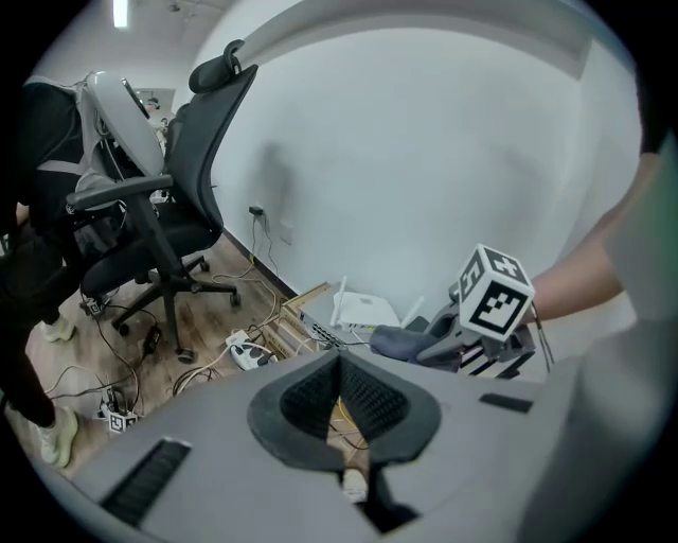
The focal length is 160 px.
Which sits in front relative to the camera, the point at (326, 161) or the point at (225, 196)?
the point at (326, 161)
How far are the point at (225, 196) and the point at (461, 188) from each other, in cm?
152.3 centimeters
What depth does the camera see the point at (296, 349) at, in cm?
44.5 centimeters
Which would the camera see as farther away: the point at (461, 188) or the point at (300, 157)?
the point at (300, 157)
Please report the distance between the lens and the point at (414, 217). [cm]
43.5 centimeters
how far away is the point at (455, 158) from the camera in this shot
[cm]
31.6 centimeters
